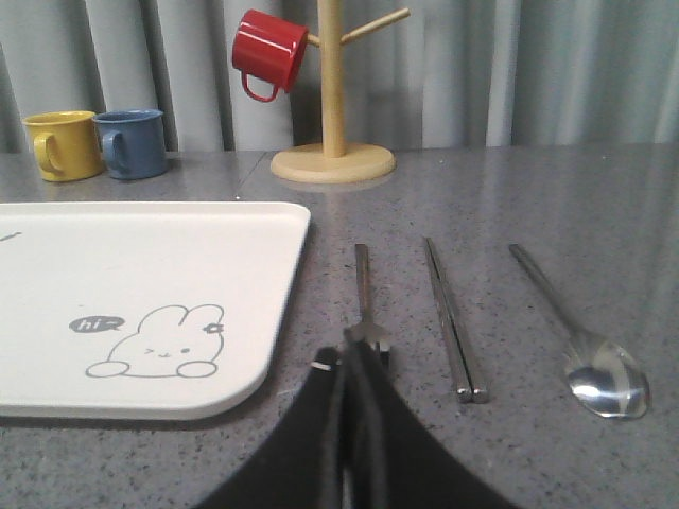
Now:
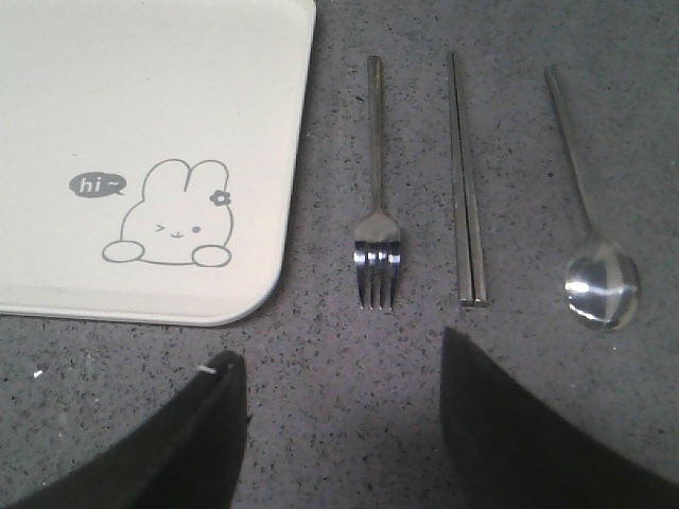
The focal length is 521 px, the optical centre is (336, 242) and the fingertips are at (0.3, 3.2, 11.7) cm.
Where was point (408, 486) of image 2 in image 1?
out of view
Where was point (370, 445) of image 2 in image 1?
out of view
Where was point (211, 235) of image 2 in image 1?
[199, 354]
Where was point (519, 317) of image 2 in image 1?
[524, 411]
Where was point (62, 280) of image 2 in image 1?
[37, 392]
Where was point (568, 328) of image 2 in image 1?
[580, 418]
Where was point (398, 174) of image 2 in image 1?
[385, 310]
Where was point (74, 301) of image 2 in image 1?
[44, 407]
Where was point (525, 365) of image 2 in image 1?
[541, 452]
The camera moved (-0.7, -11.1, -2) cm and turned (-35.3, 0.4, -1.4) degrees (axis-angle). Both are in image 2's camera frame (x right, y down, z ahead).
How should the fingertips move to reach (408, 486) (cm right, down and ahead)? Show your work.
Match in image 1: out of view, so can't triangulate
Depth ≈ 22.1 cm
Right of the camera = (x - centre x) * depth / focal length = (408 - 336) * 22.1 / 521 = 3.1 cm
Down from the camera = (y - centre y) * depth / focal length = (486 - 242) * 22.1 / 521 = 10.4 cm
From the fingertips = (right, down, depth) - fingertips = (3.1, 10.4, 22.1) - (0.3, 3.2, 11.7) = (2.8, 7.2, 10.4) cm
Between the fingers? no
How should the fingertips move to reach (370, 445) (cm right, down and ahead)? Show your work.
Match in image 1: out of view, so can't triangulate
Depth ≈ 22.9 cm
Right of the camera = (x - centre x) * depth / focal length = (370 - 336) * 22.9 / 521 = 1.5 cm
Down from the camera = (y - centre y) * depth / focal length = (445 - 242) * 22.9 / 521 = 8.9 cm
From the fingertips = (right, down, depth) - fingertips = (1.5, 8.9, 22.9) - (0.3, 3.2, 11.7) = (1.2, 5.7, 11.2) cm
Between the fingers? no
